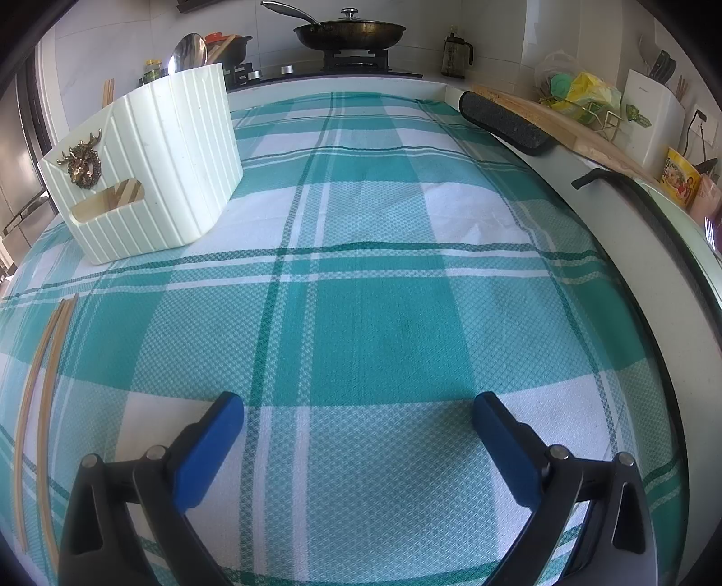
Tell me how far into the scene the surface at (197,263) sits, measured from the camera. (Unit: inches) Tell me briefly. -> The surface at (197,263) appears at a camera distance of 6 inches.
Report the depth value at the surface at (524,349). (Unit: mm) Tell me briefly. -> The depth of the surface at (524,349) is 122 millimeters.
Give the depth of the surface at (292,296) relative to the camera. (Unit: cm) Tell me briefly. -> The surface at (292,296) is at a depth of 14 centimeters.
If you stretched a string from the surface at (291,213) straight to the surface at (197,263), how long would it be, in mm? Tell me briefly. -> A string stretched from the surface at (291,213) to the surface at (197,263) would measure 76 millimeters.
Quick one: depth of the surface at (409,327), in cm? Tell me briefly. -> The surface at (409,327) has a depth from the camera of 13 centimeters.
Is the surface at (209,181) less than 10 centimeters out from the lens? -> no
